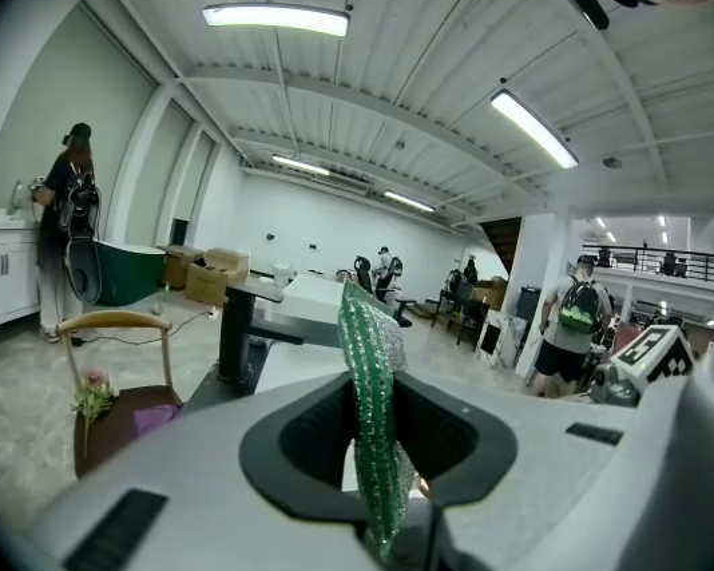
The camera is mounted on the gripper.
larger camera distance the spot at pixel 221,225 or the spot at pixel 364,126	spot at pixel 221,225
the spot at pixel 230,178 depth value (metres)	3.8
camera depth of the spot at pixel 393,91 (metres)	1.6
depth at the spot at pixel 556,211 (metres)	2.2
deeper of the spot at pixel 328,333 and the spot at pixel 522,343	spot at pixel 522,343
